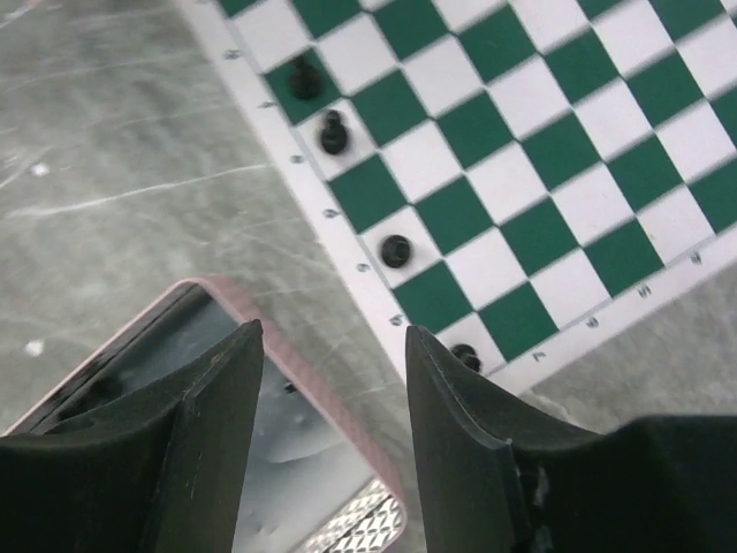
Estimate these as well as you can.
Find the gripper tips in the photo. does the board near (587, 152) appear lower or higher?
higher
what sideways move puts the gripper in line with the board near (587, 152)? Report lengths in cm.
right: 14.7cm
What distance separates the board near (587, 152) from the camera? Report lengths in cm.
roughly 29.7cm
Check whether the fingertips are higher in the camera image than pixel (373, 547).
yes
